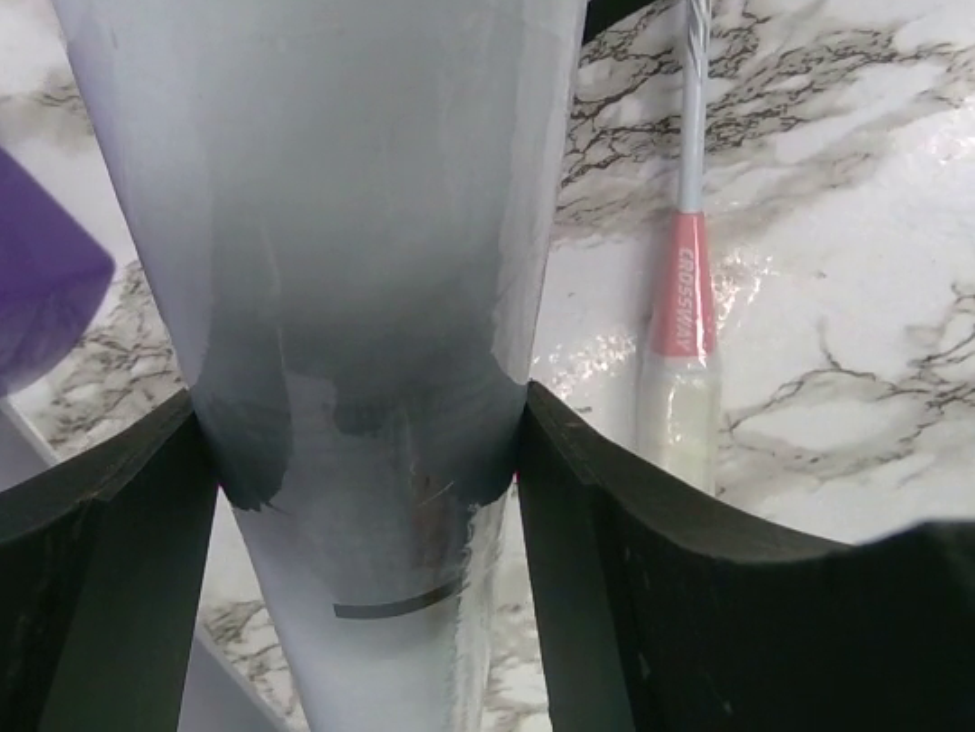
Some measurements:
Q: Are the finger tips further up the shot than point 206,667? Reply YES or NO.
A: YES.
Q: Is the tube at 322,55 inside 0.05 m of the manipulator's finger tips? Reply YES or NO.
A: NO.
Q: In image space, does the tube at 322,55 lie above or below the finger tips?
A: Above.
